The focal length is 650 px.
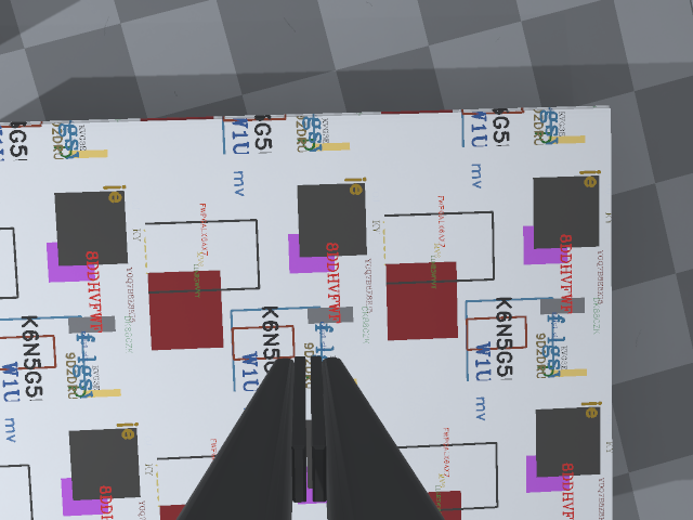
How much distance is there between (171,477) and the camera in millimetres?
207

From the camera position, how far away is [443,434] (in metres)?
0.214

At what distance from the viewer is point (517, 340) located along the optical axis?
0.214 meters

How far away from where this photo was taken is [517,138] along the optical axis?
0.686ft

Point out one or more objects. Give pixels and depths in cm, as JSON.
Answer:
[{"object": "book", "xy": [261, 260], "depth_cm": 20.5}]

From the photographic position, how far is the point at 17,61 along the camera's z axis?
0.219 metres

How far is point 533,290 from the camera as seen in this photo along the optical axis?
213mm

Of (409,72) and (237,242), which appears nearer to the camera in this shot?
(237,242)

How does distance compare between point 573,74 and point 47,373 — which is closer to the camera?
point 47,373

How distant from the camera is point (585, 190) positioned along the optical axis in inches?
8.36

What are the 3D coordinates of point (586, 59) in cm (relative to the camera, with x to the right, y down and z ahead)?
(8.6, -7.2, 23.6)

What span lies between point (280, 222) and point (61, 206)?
0.069 meters

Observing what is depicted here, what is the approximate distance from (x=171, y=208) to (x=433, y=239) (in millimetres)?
84

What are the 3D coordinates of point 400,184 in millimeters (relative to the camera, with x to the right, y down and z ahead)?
(17, -24, 207)

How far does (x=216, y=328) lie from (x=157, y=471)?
0.050m

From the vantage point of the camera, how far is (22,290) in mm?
199

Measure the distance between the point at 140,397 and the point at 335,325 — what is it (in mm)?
67
